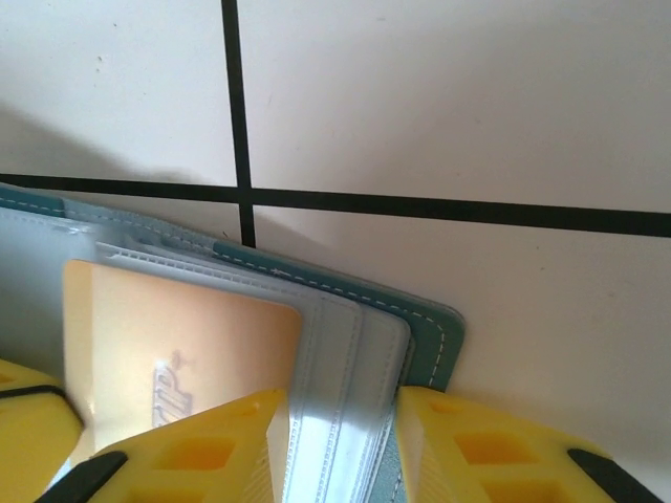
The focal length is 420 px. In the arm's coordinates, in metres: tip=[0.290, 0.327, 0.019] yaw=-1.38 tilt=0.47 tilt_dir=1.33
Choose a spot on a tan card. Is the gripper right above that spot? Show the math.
Tan card: at (178, 335)
Spot straight below the gripper: (344, 408)
Offset right in the picture: about -0.037 m
Offset up in the picture: about 0.015 m
Picture right, in the arm's axes = (cos(yaw), sin(yaw)) = (cos(-1.38), sin(-1.38)) = (0.190, -0.982)
Picture up, in the arm's axes = (-sin(yaw), cos(yaw)) = (0.982, 0.190)
Move = offset right * picture right + offset up * picture up = -0.037 * (0.190, -0.982) + 0.015 * (0.982, 0.190) = (0.008, 0.039) m
Goal = tip + move = (0.290, 0.327) + (0.008, 0.039) = (0.298, 0.366) m
Distance to move = sqrt(0.008^2 + 0.039^2) = 0.040 m
Lined up (within 0.02 m)? 0.040 >= 0.02, so no
